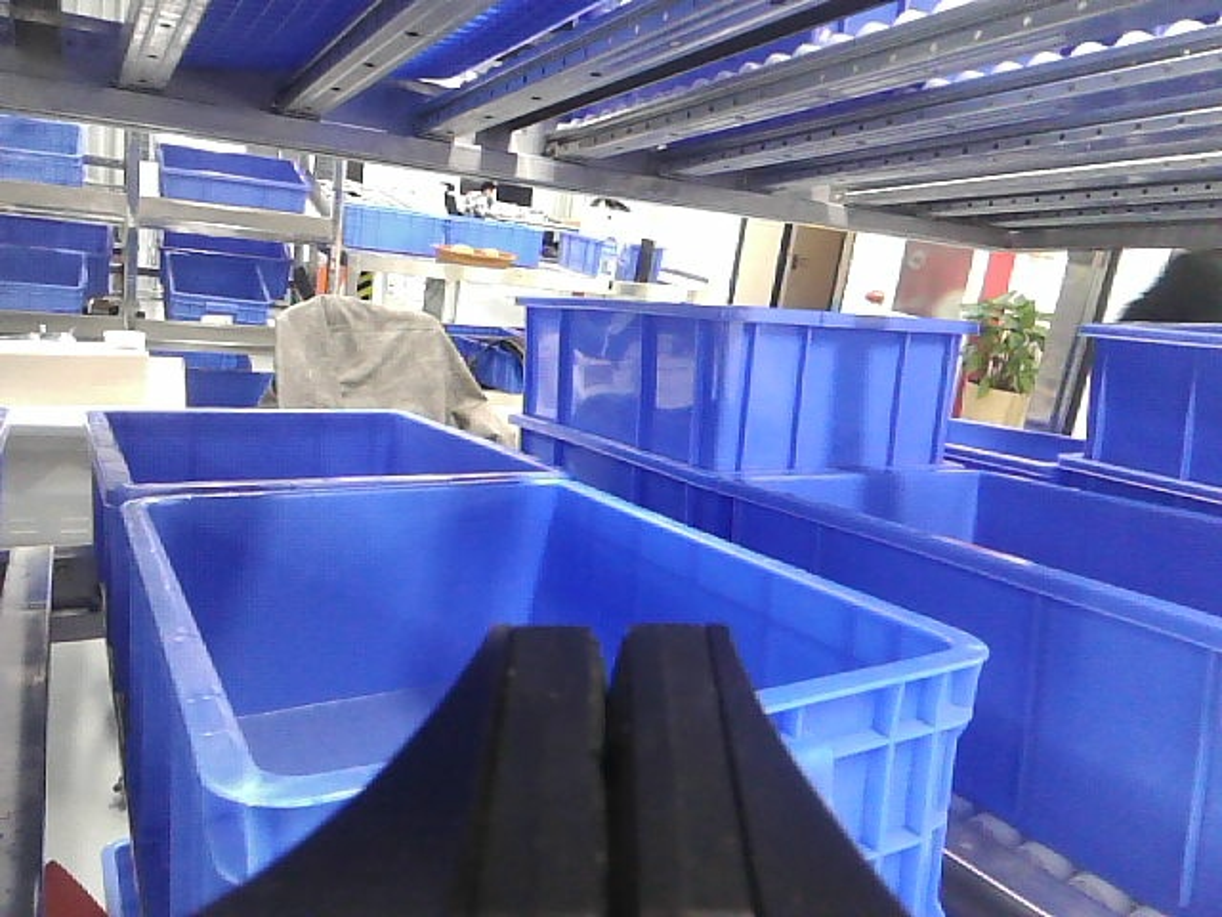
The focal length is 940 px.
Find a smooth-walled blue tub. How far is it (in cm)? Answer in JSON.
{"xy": [707, 386], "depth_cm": 85.4}
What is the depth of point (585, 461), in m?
1.039
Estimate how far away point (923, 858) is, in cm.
39.8
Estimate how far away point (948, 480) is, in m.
0.931
